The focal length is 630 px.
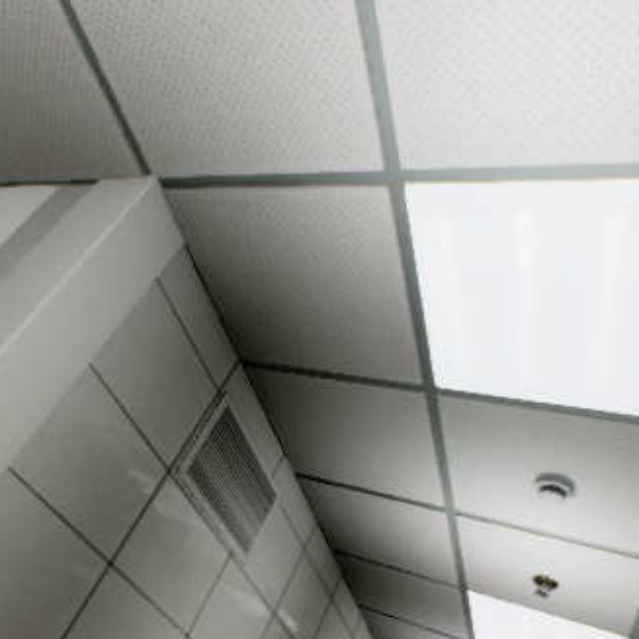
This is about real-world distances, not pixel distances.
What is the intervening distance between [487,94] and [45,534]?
2.00 m

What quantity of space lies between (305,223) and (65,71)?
0.99m

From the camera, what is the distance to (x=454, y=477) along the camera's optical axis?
312 centimetres

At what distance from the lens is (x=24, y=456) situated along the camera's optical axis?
2041 mm

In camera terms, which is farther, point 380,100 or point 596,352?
point 596,352

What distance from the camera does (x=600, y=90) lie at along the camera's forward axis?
1.71m

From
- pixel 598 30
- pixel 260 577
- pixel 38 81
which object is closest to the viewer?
pixel 598 30

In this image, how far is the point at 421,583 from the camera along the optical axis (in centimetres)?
419

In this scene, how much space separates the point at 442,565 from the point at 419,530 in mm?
415

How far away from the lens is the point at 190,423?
286 centimetres

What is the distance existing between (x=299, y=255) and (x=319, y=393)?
33.6 inches

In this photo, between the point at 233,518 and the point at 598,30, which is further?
the point at 233,518

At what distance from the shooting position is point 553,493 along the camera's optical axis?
2741 mm

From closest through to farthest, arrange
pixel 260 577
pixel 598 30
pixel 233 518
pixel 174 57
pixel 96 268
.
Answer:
pixel 598 30 → pixel 174 57 → pixel 96 268 → pixel 233 518 → pixel 260 577

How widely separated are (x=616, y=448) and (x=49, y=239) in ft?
7.70

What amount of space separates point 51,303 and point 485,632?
3.89 meters

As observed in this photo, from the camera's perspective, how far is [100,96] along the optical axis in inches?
92.8

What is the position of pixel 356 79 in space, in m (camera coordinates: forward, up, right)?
(1.94, 0.65, 0.09)

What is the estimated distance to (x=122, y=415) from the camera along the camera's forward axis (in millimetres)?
2457

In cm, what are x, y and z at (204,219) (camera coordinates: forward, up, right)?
(257, 37, -47)

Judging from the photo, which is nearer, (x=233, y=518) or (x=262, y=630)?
(x=233, y=518)

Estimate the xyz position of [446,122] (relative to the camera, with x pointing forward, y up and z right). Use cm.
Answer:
(192, 52, 34)

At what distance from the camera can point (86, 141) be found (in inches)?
99.9
